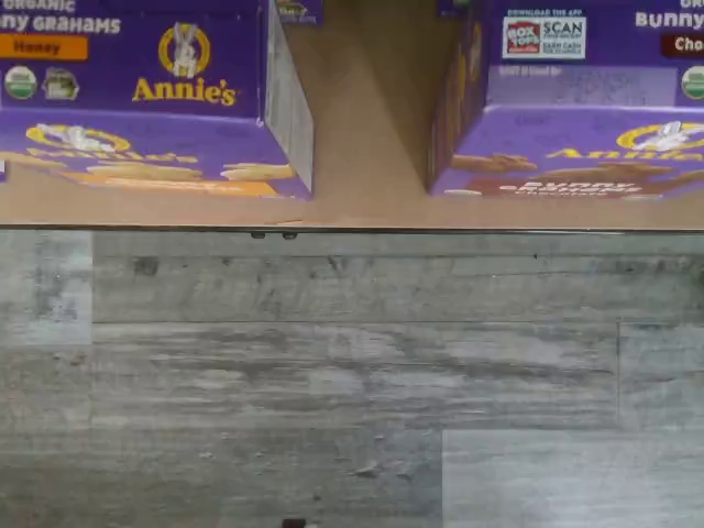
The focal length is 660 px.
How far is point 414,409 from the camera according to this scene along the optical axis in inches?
18.52

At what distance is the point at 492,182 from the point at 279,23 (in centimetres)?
14.2

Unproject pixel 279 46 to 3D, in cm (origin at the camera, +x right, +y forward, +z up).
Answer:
(-2.9, 23.7, 8.1)

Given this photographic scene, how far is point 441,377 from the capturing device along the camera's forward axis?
0.471 m

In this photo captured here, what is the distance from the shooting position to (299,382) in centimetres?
47.1

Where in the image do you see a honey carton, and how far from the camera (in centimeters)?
[138,94], 20.4 centimeters

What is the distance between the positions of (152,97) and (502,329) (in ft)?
1.071

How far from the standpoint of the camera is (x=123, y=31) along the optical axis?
0.204 metres

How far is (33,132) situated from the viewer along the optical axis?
229 millimetres

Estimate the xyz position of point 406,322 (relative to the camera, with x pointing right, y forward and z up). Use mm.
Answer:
(32, 472, -33)

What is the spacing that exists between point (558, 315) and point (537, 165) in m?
0.208

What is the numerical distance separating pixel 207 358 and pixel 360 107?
0.677ft

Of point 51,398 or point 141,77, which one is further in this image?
point 51,398

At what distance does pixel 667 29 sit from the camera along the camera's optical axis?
0.201m

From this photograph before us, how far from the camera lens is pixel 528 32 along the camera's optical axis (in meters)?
0.202

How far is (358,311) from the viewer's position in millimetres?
472

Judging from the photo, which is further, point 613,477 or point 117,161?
point 613,477
